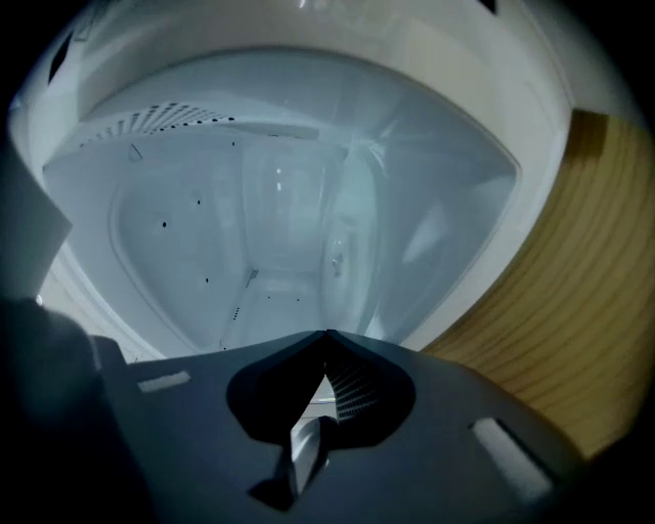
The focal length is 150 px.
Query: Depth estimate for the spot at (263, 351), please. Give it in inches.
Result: Maybe 2.8 inches.
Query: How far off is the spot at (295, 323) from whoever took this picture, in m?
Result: Somewhere near 0.268 meters.
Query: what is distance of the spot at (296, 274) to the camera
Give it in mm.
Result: About 334 millimeters from the camera.
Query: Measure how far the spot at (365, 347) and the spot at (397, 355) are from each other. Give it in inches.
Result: 0.7 inches or so.
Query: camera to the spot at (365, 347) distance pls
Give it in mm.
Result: The depth is 82 millimeters.
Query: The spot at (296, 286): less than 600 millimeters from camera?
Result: Yes
